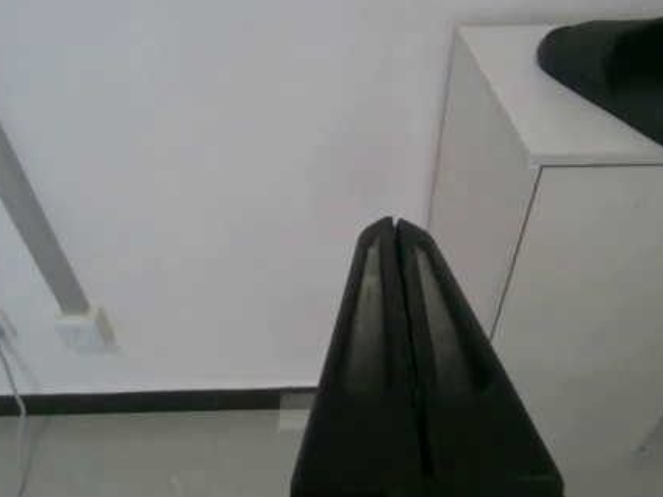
**In this image, which is closer: the spot at pixel (297, 99) or the spot at pixel (63, 418)?**
the spot at pixel (297, 99)

**If you measured from the camera, how much farther would the spot at pixel (247, 205) be than the spot at pixel (648, 55)? Report lengths in centimetres.**
26.5 cm

**Please report the distance between the lens and the spot at pixel (321, 152). Report lengths in centimetres.**
57.0 cm

**Find the distance between the spot at pixel (346, 89) and the camera. Report lengths in centimetres.**
52.5 cm

**depth from camera for the spot at pixel (605, 339)
Report lengths in centimetres.**
41.1 cm

**Tell me the distance between the spot at pixel (297, 99) and the spot at pixel (321, 152). Report lengths in centimetres.**
6.5 cm

**If I drew a straight line from the spot at pixel (247, 205) to the spot at pixel (605, 339), how long would it be? Report lengths in centimetres.**
40.4 cm

